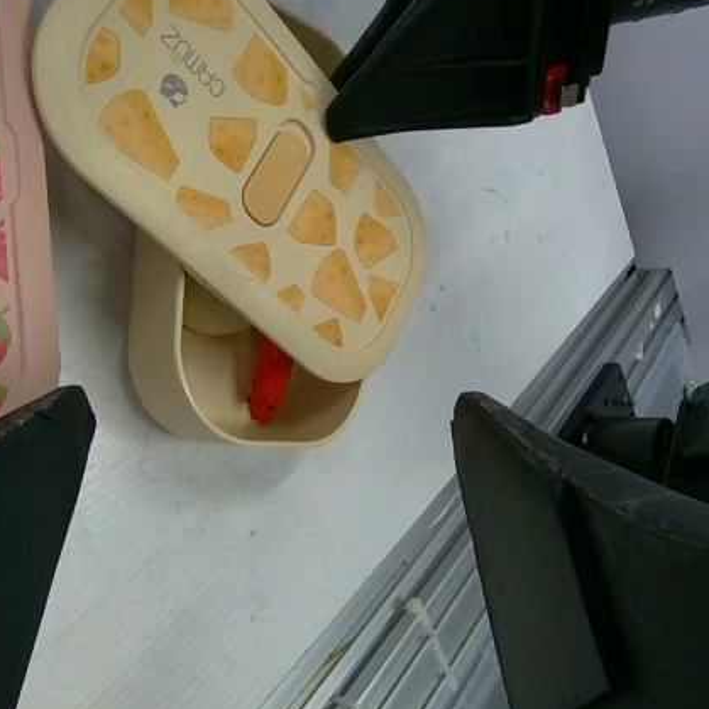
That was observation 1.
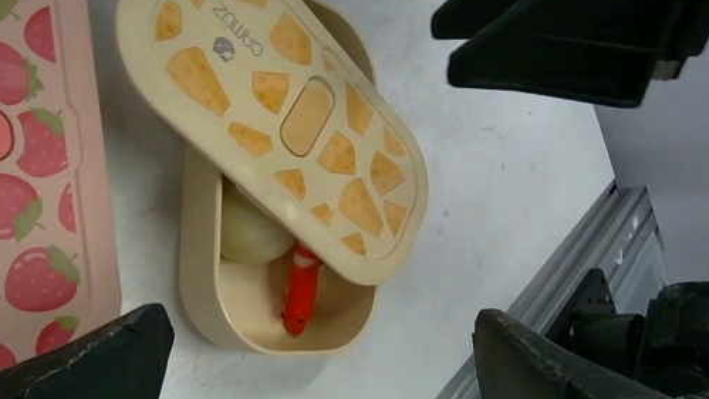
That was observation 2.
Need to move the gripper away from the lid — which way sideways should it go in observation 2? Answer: right
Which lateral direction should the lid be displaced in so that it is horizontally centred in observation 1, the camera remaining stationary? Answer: right
